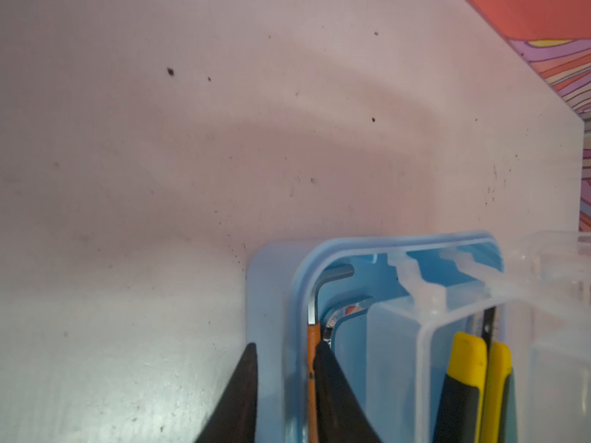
**Question:** Estimate depth: the point at [293, 179]. Measure in cm. Use a full sentence.
**Answer:** From the lens, the point at [293, 179] is about 16.9 centimeters away.

**Question:** Estimate the distance from the camera to the point at [540, 111]. Measure in cm. Use a full sentence.
**Answer:** The z-distance from the camera to the point at [540, 111] is 37.0 centimeters.

**Question:** How far does the point at [3, 318] lie from the point of view of this shot? Measure in cm. Use a full sentence.
**Answer:** The range from the camera to the point at [3, 318] is 10.0 centimeters.

